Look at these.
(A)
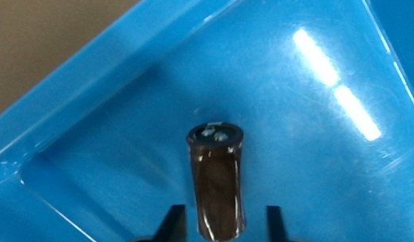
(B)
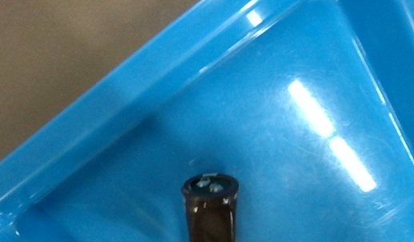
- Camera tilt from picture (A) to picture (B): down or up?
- up
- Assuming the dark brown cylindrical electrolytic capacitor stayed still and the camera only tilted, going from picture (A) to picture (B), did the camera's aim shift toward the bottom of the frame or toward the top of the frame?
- toward the top of the frame
